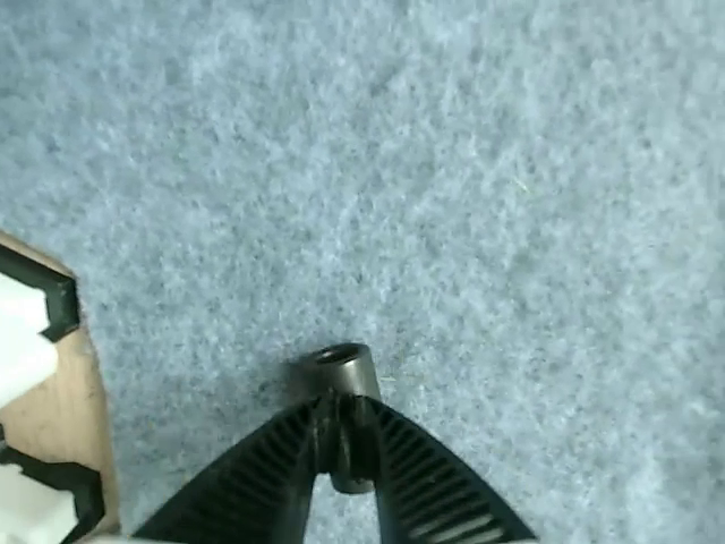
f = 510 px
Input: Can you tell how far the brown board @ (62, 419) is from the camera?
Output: 13.1 centimeters
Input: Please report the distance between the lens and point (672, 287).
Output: 12.6 centimeters
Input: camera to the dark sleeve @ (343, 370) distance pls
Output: 11.0 centimeters
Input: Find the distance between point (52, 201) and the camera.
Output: 11.4 centimeters
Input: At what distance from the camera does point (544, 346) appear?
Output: 12.9 centimeters
